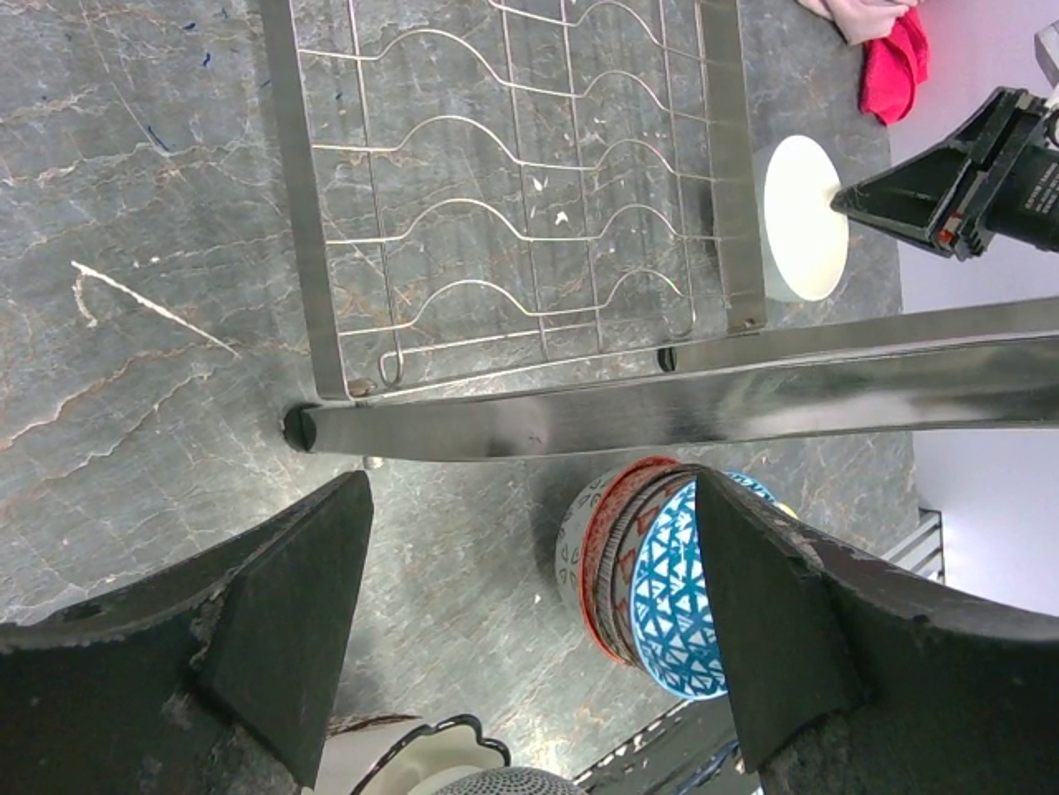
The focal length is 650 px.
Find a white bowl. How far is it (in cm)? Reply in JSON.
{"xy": [796, 178], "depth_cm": 45.6}
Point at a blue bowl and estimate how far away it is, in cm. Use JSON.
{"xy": [670, 620], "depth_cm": 30.7}
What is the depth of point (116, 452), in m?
0.252
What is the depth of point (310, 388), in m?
0.302
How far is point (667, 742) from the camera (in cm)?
46.2
